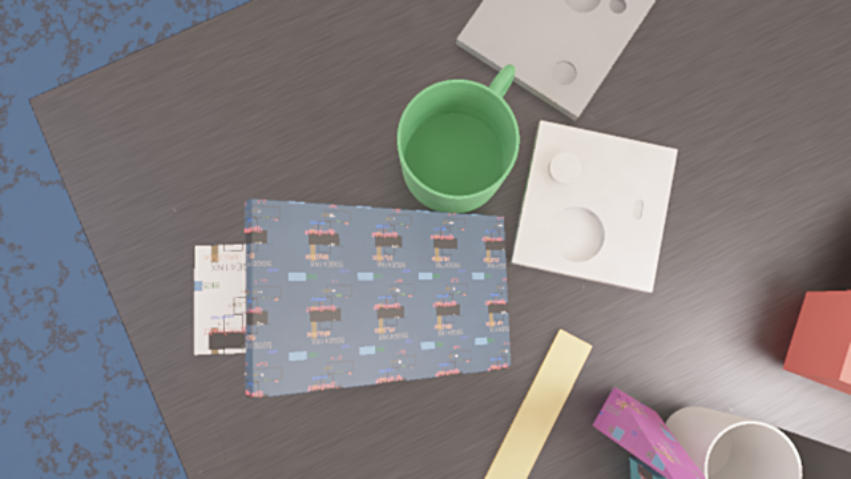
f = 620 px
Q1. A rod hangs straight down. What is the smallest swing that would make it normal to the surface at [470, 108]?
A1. around 89°

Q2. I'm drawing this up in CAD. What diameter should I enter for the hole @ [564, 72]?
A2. around 2cm

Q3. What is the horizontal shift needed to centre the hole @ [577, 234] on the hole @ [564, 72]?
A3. around 15cm

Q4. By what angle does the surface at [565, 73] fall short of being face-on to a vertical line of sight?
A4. around 1°

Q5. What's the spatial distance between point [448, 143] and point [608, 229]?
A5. around 16cm

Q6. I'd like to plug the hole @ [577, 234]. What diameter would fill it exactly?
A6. around 5cm

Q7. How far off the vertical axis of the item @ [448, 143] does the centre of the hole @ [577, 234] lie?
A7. around 13cm

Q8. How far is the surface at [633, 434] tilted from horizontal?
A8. around 90°

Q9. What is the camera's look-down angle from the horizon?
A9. around 84°

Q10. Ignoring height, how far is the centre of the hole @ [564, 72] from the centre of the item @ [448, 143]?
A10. around 13cm

